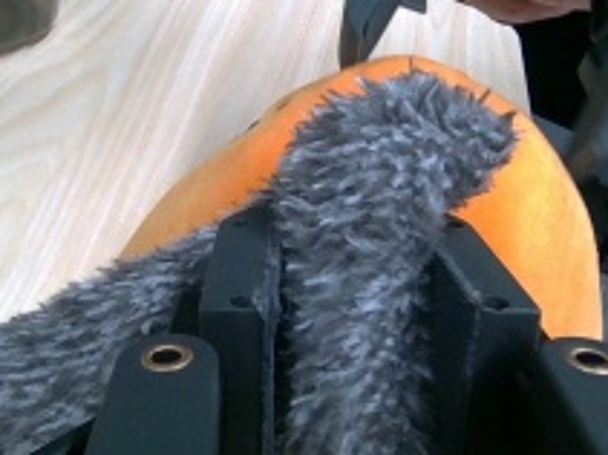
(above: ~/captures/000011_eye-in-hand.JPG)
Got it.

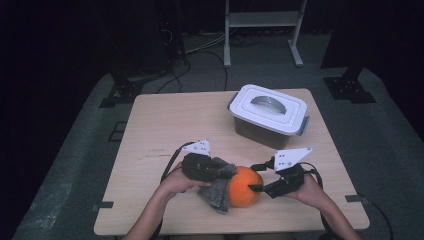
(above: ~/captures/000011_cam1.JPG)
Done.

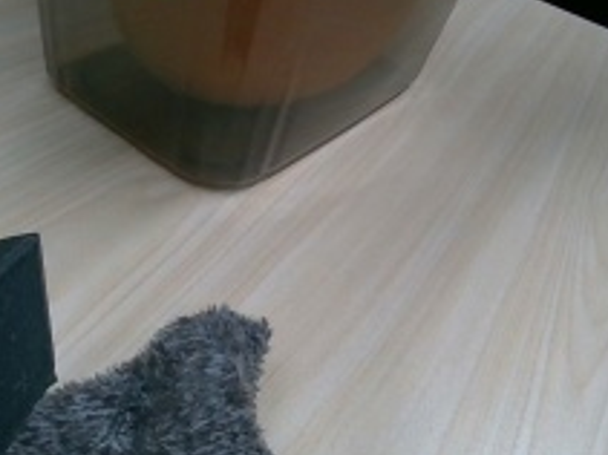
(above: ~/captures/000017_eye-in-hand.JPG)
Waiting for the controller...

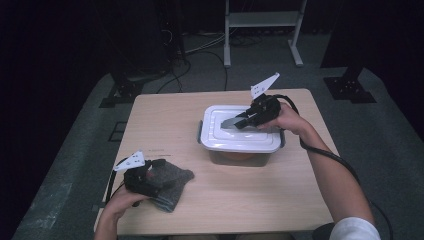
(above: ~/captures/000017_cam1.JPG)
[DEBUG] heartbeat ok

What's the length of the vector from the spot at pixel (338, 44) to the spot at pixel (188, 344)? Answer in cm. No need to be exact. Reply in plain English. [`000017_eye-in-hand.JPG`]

Straight-line distance, the spot at pixel (338, 44) to the spot at pixel (188, 344): 15 cm.

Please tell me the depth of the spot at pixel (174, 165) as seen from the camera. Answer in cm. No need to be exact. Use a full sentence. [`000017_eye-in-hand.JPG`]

The distance from the camera to the spot at pixel (174, 165) is 27 cm.

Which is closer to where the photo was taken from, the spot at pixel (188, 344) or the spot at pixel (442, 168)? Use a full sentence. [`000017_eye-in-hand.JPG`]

Depth-wise, of the spot at pixel (188, 344) and the spot at pixel (442, 168), the nearer is the spot at pixel (188, 344).

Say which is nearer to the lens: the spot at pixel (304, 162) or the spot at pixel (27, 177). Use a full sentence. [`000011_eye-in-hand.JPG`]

Depth-wise, of the spot at pixel (304, 162) and the spot at pixel (27, 177), the nearer is the spot at pixel (304, 162).

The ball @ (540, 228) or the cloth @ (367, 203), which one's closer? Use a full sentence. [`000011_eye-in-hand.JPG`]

The nearer to the camera, of the cloth @ (367, 203) and the ball @ (540, 228), is the cloth.

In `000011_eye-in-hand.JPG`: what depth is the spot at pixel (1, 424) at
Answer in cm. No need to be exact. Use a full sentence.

The range from the camera to the spot at pixel (1, 424) is 8 cm.

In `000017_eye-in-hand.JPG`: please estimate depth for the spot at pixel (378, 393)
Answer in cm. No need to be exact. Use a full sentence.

By my estimate, the spot at pixel (378, 393) is 21 cm from the camera.

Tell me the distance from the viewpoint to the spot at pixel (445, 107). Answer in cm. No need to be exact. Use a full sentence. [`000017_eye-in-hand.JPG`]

By my estimate, the spot at pixel (445, 107) is 37 cm from the camera.

